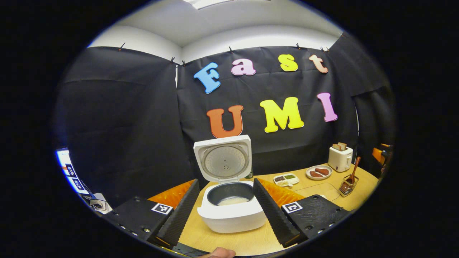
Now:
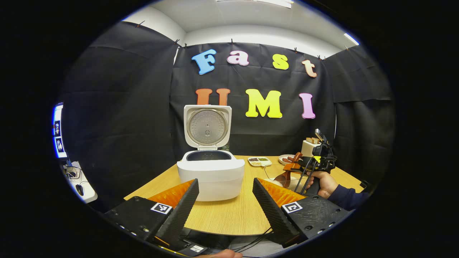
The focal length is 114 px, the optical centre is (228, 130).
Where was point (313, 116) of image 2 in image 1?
[335, 117]
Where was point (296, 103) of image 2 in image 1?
[315, 107]
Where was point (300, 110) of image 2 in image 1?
[321, 113]
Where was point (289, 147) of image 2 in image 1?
[316, 156]
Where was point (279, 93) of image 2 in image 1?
[295, 99]
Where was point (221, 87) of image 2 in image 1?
[233, 104]
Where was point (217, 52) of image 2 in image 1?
[219, 65]
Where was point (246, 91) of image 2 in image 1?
[261, 103]
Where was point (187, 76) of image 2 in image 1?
[194, 97]
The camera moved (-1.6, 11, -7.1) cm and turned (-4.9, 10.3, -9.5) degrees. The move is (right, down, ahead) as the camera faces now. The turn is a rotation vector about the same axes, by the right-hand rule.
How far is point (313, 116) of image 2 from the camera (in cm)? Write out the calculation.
In image 1: (335, 117)
Lens distortion: too large to triangulate
Depth by eye ≈ 86.2 cm
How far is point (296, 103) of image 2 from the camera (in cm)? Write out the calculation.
In image 1: (315, 107)
Lens distortion: too large to triangulate
Depth by eye ≈ 89.1 cm
